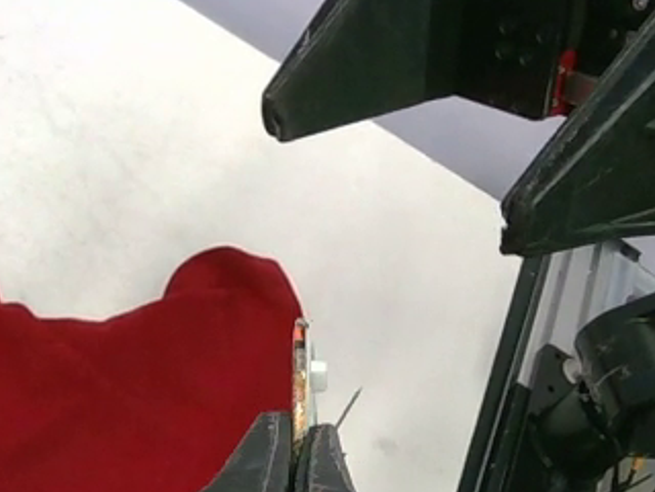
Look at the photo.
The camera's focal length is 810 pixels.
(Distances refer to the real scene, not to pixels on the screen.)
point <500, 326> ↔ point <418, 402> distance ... 13.1 centimetres.
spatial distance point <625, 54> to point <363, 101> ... 9.5 centimetres.
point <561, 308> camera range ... 71.3 centimetres.
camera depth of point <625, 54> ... 17.5 centimetres.
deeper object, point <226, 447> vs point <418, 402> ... Point <418, 402>.
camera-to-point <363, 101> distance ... 25.4 centimetres.
